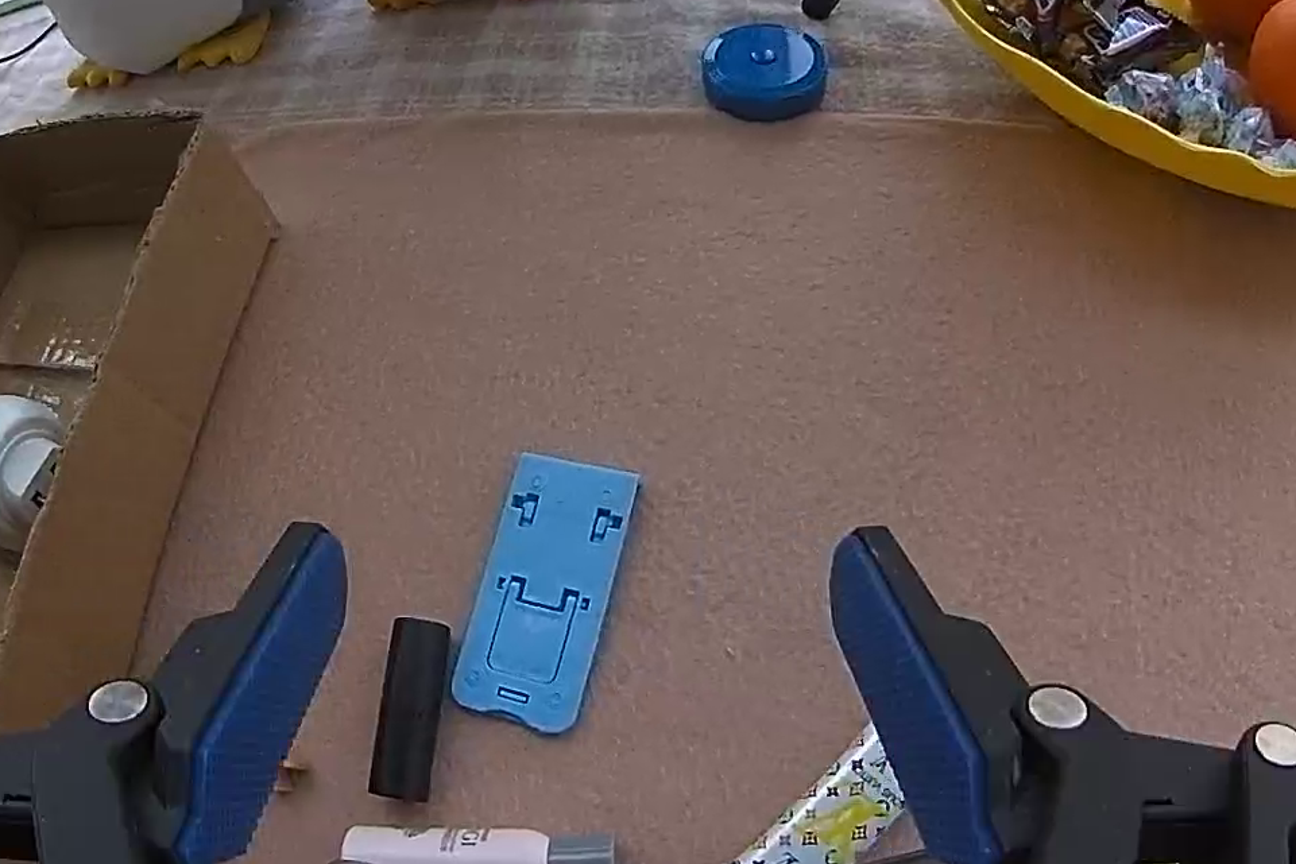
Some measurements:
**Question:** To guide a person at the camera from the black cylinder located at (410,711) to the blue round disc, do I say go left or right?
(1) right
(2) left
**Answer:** 1

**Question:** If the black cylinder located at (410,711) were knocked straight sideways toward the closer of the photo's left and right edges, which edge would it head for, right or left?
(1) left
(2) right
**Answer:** 1

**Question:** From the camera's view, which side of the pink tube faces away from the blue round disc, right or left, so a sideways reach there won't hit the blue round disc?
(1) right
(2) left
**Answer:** 2

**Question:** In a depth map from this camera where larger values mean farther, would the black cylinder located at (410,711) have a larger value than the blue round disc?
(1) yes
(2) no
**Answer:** 2

